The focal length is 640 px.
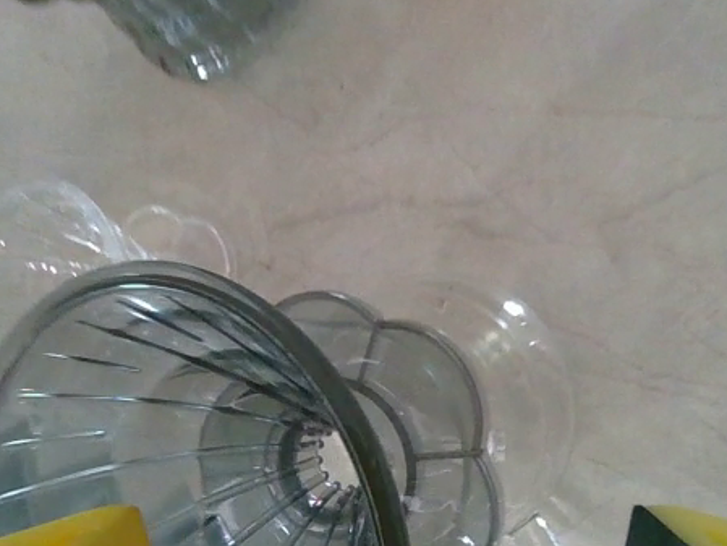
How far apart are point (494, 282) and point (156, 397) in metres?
0.152

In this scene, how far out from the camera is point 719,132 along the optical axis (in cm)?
22.4

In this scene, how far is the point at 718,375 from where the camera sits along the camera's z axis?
223 millimetres

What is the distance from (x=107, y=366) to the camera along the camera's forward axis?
0.142 m

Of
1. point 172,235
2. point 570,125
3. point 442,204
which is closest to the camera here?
point 570,125

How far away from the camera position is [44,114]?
0.381m

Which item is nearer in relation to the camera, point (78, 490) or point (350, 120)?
point (78, 490)

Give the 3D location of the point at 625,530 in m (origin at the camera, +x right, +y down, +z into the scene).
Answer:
(0.100, 0.098, 0.235)

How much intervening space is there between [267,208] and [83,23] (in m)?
0.167

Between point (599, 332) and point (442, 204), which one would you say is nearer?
point (599, 332)

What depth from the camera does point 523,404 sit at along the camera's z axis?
0.831 ft

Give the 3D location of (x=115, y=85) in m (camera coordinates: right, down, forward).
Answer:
(-0.136, -0.103, 0.355)

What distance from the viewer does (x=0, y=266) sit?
39.8cm

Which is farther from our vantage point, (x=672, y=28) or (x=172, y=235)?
(x=172, y=235)

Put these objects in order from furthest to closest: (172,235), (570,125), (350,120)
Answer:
(172,235) > (350,120) > (570,125)

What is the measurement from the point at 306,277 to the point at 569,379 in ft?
0.413

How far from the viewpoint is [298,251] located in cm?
30.1

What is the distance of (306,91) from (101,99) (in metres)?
0.134

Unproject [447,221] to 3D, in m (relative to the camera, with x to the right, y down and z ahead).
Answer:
(0.036, -0.022, 0.269)

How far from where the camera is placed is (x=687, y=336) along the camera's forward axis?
22.7 cm

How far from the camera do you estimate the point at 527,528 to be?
0.252 meters

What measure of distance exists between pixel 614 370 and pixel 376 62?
16.5 cm

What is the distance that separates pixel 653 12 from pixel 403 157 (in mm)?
110
